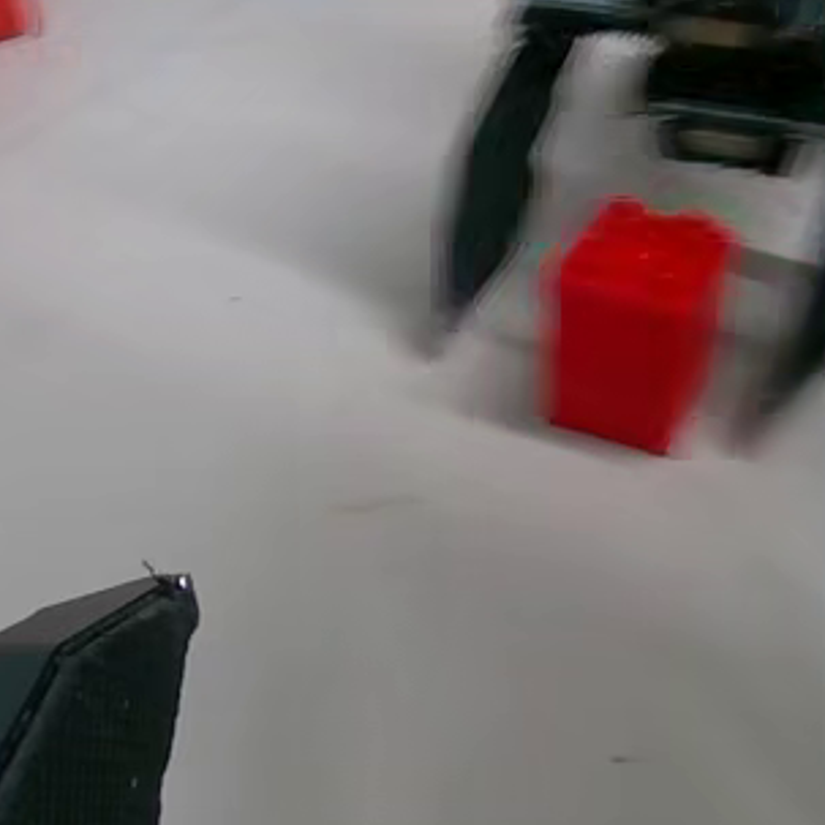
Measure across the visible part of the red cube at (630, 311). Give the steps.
Physical size ≈ 4.9 cm
Edge pixels: (603, 435), (652, 212)
Size in the image = √((652 − 603)² + (435 − 212)²) = 228 px
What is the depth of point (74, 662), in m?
0.07
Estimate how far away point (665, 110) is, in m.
0.26
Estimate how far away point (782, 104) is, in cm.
24.4
